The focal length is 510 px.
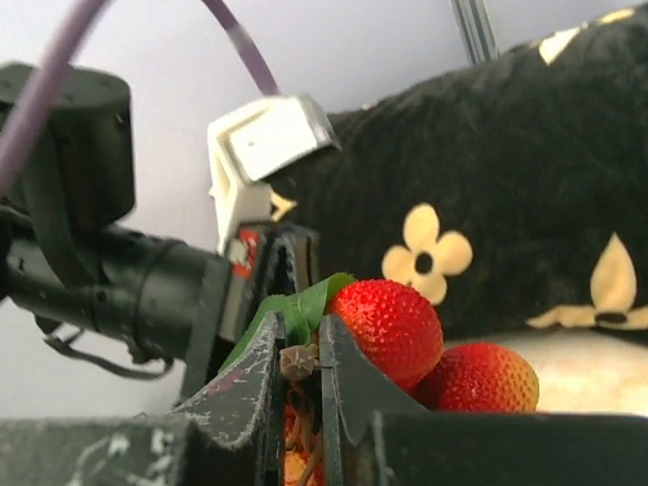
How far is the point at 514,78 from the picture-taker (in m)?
0.49

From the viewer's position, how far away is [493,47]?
0.79 metres

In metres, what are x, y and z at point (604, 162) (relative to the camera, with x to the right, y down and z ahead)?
(0.238, -0.068, 0.430)

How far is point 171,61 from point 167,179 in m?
0.15

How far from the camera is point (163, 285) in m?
0.23

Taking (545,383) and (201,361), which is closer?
(201,361)

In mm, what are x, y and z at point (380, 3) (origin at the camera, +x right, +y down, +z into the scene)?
(81, -344, 735)

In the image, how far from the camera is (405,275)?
54.8 cm

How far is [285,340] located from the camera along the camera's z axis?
13.2 centimetres

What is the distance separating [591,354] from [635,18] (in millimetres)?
323

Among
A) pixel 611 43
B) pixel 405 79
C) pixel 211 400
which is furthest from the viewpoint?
pixel 405 79

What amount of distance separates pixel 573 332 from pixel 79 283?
510mm

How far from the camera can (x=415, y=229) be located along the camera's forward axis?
0.53 metres

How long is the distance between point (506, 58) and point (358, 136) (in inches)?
6.81

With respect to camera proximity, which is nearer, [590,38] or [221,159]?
[221,159]

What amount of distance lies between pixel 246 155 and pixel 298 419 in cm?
12.5

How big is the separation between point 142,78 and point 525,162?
473 mm

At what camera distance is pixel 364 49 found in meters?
0.74

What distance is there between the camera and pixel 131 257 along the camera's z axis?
0.24m

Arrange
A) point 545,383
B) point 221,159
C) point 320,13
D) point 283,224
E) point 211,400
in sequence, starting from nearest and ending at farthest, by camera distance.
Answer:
point 211,400, point 221,159, point 283,224, point 545,383, point 320,13

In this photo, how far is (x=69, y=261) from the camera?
230mm

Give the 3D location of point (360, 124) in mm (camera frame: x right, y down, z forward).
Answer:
(42, -138, 599)

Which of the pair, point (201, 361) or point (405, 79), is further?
point (405, 79)
